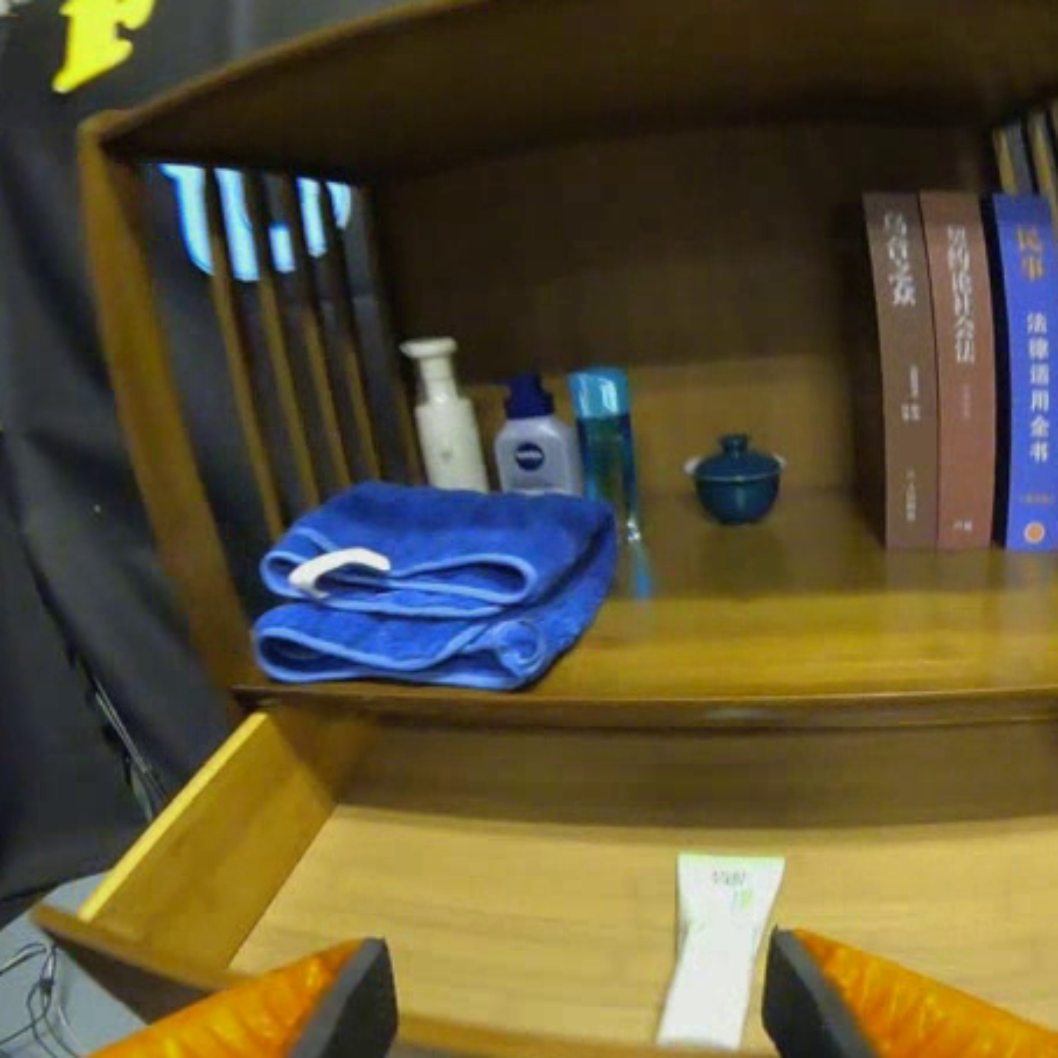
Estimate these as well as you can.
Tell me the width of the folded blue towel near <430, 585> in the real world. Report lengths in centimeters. Around 19.7 centimeters.
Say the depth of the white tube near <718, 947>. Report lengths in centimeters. Around 32.6 centimeters.
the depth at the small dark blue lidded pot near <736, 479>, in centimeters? Around 52.5 centimeters.
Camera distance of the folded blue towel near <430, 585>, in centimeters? Around 39.1 centimeters.
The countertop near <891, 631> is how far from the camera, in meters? Around 0.381 meters.
